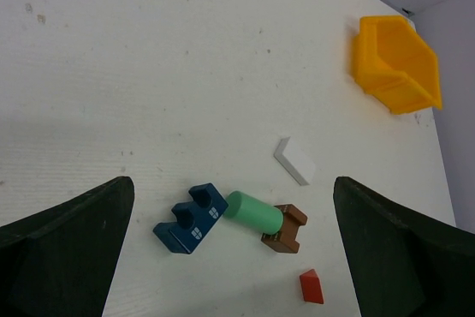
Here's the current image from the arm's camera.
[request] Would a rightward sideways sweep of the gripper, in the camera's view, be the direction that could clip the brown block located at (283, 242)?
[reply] yes
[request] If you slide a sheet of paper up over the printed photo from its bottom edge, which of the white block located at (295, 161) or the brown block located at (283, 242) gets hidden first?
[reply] the brown block
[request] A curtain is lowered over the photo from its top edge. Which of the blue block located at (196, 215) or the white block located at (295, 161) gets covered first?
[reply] the white block
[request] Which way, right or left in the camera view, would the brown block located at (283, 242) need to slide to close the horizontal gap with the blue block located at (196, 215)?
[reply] left
